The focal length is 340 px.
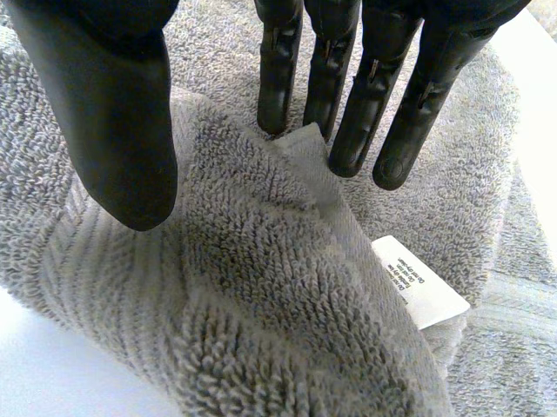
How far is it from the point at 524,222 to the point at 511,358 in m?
0.099

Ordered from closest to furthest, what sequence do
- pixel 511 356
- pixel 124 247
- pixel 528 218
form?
1. pixel 124 247
2. pixel 511 356
3. pixel 528 218

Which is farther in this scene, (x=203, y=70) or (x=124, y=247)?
(x=203, y=70)

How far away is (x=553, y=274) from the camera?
0.207 m

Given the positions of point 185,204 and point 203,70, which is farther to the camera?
point 203,70

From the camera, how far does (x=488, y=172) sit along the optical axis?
0.661ft

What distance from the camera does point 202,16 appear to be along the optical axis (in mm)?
187

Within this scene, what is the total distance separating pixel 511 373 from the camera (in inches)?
6.21

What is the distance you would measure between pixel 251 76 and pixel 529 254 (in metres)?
0.197

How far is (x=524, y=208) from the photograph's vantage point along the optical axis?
0.232m

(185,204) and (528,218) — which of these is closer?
(185,204)

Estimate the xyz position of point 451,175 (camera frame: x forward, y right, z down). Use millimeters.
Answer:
(198, 102, -18)

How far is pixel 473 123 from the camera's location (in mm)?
231

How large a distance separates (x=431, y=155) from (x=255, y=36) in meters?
0.125

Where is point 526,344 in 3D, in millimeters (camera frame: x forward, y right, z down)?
(171, 126, 70)

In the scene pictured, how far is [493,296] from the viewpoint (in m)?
0.181

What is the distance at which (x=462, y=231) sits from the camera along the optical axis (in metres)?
0.175

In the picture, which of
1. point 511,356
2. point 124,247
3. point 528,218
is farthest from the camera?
point 528,218

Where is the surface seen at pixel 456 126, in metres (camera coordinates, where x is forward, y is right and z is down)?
(0.226, 0.120, -0.053)

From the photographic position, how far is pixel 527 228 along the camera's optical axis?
8.63 inches

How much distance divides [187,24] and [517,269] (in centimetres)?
23.3

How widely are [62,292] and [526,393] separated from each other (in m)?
0.194
